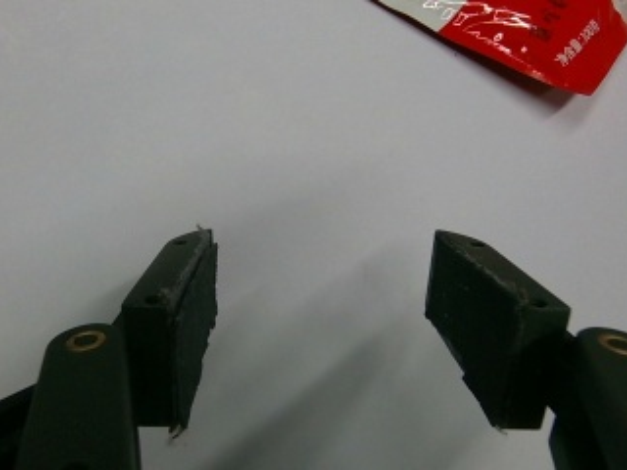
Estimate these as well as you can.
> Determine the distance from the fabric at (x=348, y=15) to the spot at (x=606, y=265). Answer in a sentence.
I can't spot any fabric.
> How far does the spot at (x=20, y=155) lie from the point of view of this shot? Answer in a sentence.
The spot at (x=20, y=155) lies at roughly 135 millimeters from the camera.
> Q: distance between the packet at (x=535, y=30) and the spot at (x=91, y=116)? Answer in a sentence.
As the crow flies, the packet at (x=535, y=30) to the spot at (x=91, y=116) is 188 millimeters.
